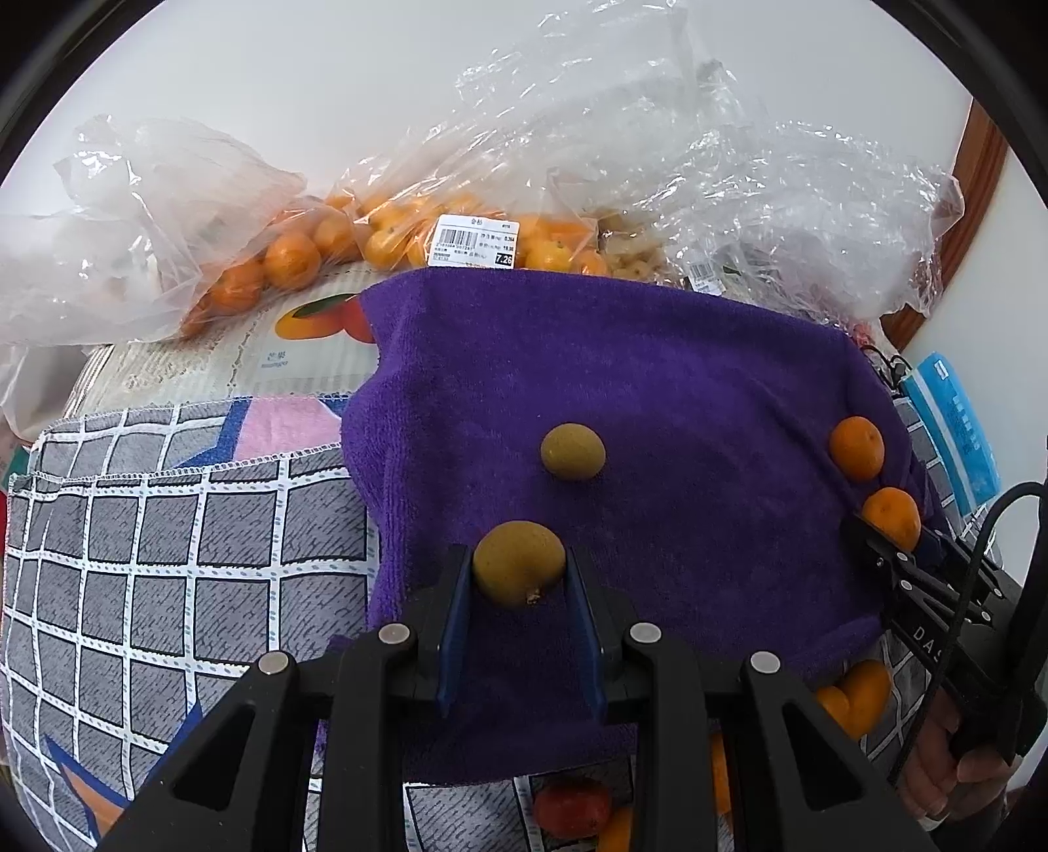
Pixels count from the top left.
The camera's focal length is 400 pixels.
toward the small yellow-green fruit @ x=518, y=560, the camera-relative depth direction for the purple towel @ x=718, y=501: closer
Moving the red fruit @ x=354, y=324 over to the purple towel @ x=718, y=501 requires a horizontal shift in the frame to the right.
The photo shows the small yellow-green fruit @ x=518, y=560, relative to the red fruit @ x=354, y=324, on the right.
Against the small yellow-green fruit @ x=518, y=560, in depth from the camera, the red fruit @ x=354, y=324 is farther.
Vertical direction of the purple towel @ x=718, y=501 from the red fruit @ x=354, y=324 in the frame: down
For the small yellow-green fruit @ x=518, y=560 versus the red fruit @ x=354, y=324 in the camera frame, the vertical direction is down.
